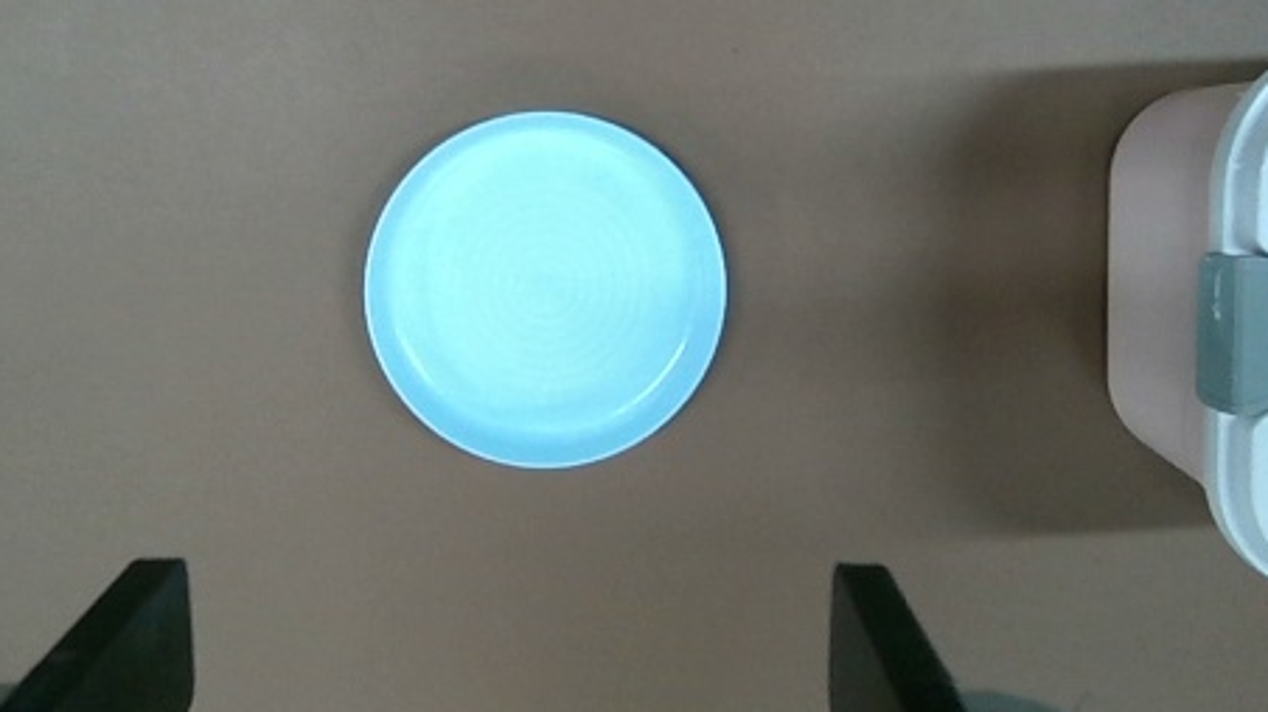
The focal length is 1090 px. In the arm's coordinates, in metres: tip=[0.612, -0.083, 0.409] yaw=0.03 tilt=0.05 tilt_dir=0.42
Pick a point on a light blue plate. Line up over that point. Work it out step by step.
Light blue plate: pixel (548, 259)
Spot straight below the gripper: (526, 278)
Gap right in the picture ≈ 0.012 m
Gap up in the picture ≈ 0.011 m
Picture right, in the arm's axes = (cos(yaw), sin(yaw)) = (cos(0.03), sin(0.03)) = (1.000, 0.030)
Picture up, in the arm's axes = (-sin(yaw), cos(yaw)) = (-0.030, 1.000)
Move = gap right × picture right + gap up × picture up = 0.012 × (1.000, 0.030) + 0.011 × (-0.030, 1.000) = (0.012, 0.011) m
Target = tip + move = (0.612, -0.083) + (0.012, 0.011) = (0.624, -0.072) m
Distance to move = √(0.012² + 0.011²) = 0.016 m
Already lined up (within 0.02 m)? 0.016 < 0.02, so yes
